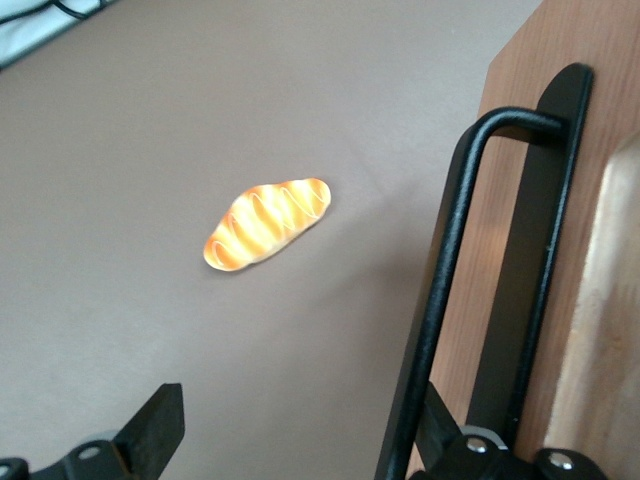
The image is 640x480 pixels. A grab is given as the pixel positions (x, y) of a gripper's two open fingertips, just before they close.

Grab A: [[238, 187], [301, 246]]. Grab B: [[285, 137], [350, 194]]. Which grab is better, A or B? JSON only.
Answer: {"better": "A", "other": "misses"}

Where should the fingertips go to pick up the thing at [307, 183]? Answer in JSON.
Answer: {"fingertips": [[241, 184], [290, 256]]}

